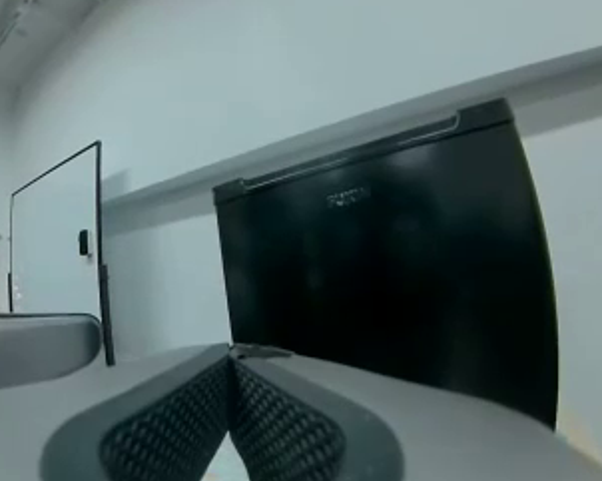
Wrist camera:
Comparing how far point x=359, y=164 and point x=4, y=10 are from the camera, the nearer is point x=359, y=164.
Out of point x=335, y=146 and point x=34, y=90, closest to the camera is point x=335, y=146.
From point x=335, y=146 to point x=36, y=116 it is 236.1 cm.
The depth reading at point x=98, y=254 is 106.5 cm.
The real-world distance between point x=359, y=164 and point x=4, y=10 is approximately 300.4 cm.
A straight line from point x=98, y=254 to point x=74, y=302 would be 31.1 cm long.
